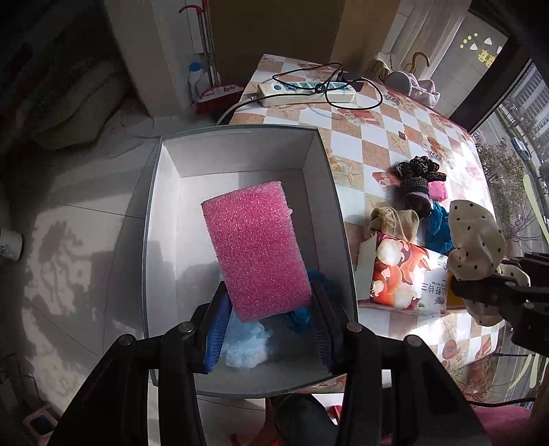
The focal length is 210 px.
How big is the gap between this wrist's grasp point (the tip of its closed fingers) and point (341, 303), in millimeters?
117

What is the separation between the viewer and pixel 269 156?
0.962 feet

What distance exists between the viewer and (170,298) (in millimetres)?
235

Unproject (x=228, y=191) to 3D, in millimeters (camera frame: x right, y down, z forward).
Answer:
(-62, -64, 310)

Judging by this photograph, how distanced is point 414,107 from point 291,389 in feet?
2.358

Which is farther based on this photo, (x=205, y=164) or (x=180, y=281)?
(x=205, y=164)

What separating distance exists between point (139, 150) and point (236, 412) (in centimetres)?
140.6

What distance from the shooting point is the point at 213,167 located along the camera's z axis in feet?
0.993

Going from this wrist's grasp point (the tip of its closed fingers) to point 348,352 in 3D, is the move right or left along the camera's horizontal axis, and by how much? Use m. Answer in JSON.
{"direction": "right", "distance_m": 0.030}

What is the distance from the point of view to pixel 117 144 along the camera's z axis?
0.977 metres

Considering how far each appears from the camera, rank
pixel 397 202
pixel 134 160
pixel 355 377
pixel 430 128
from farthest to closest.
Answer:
1. pixel 134 160
2. pixel 430 128
3. pixel 397 202
4. pixel 355 377

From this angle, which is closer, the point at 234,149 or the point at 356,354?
the point at 356,354

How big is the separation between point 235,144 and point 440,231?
0.368m

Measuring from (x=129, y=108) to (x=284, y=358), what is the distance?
1.693m

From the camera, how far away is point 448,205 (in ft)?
1.122

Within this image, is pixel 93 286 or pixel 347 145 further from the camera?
pixel 93 286

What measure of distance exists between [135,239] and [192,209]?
731mm

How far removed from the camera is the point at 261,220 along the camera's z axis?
0.107 metres

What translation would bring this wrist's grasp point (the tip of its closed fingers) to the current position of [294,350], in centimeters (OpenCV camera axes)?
(3.4, 11.8, 11.4)

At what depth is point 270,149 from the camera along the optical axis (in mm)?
277

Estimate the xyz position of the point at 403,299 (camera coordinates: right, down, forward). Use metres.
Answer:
(0.169, 0.082, 0.218)

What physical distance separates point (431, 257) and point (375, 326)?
132mm

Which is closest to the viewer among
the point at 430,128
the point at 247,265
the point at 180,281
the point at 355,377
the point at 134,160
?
the point at 355,377

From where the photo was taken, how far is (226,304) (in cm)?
10.4

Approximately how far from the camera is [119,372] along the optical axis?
4.7 centimetres

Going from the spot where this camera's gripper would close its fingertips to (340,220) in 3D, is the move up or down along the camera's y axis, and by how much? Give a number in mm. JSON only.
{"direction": "up", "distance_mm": 48}

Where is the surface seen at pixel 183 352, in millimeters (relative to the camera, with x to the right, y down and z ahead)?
(-30, 42, 61)
